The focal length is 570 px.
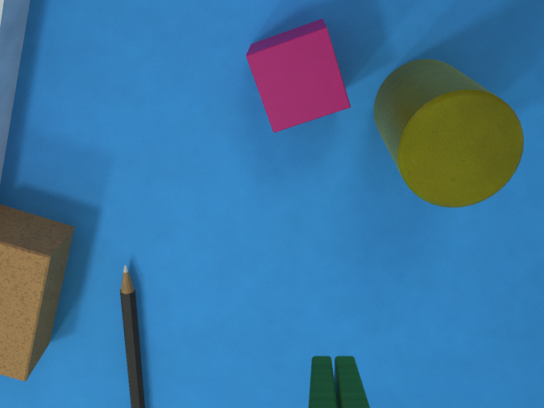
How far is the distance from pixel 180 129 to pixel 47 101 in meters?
0.059

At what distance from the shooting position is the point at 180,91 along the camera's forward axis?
24.3 centimetres

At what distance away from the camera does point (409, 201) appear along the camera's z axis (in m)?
0.260

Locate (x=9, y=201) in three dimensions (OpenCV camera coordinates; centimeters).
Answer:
(-12.4, -0.1, 26.6)

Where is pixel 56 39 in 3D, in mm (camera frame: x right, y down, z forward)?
(-90, -69, 235)

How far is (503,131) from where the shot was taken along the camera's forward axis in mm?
182

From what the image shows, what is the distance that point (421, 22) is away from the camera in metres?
0.229

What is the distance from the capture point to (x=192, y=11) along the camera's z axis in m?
0.229

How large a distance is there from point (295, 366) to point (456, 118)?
0.559ft

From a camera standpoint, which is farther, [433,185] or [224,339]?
[224,339]

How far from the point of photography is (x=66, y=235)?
0.855 ft

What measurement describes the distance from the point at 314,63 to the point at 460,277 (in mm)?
135

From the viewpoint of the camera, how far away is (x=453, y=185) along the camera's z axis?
0.190 metres

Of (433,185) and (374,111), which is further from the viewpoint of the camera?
(374,111)

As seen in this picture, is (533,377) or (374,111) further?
(533,377)

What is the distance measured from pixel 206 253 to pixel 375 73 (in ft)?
0.376

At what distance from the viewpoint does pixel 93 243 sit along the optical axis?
274mm
